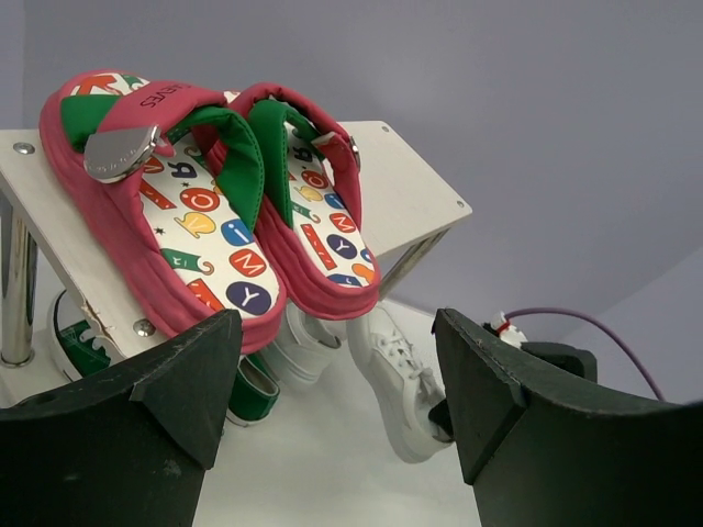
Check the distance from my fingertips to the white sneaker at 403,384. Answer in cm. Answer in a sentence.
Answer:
I estimate 43.4 centimeters.
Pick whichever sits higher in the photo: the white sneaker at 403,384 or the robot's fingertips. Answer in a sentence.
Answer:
In the photo, the robot's fingertips appear higher than the white sneaker at 403,384.
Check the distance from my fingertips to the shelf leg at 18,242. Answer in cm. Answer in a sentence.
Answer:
I estimate 31.0 centimeters.
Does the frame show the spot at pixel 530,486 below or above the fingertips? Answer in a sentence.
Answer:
In the frame, the spot at pixel 530,486 is below the fingertips.
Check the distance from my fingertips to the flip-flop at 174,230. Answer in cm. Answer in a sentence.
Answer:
I estimate 14.8 centimeters.
